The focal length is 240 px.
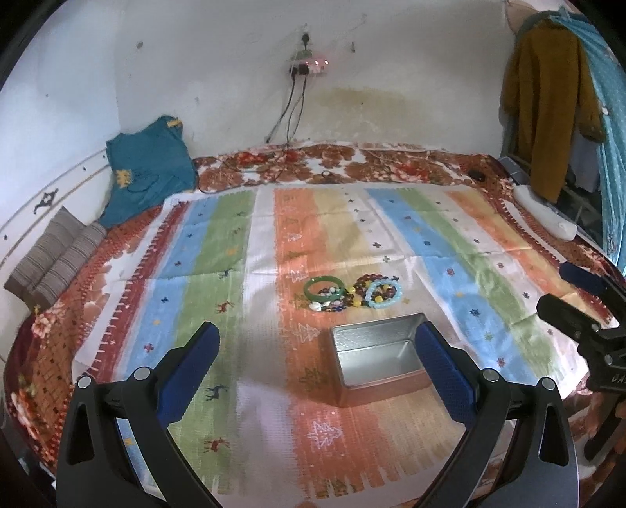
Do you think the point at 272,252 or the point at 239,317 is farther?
the point at 272,252

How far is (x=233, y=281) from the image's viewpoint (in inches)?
17.52

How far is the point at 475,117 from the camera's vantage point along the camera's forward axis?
0.93 m

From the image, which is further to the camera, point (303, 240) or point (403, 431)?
point (303, 240)

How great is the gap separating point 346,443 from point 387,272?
0.34 metres

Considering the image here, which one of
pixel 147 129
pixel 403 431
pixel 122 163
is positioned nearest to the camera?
pixel 403 431

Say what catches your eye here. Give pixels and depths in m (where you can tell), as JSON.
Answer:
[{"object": "white power strip", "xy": [317, 66], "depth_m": 0.761}, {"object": "floral bedspread", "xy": [352, 168], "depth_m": 0.923}, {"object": "green bangle", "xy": [324, 291]}, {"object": "teal garment", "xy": [149, 172], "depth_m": 0.726}, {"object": "striped cloth", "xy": [219, 250], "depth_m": 0.522}, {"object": "light blue bead bracelet", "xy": [384, 293]}]

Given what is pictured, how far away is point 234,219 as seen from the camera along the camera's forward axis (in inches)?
24.56

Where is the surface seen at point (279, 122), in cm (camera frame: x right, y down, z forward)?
(-16.7, -60.7, 94.9)

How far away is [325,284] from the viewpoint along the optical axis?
45.5 centimetres

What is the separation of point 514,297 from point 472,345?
0.21m

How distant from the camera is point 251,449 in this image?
210mm

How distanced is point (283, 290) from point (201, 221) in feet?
1.20

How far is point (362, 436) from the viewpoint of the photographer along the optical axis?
0.764 feet

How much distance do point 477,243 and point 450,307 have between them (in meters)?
0.30

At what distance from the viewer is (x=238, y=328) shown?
364mm

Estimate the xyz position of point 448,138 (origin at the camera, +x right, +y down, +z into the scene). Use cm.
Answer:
(69.7, -63.0, 102.5)

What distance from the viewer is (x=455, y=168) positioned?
3.200ft
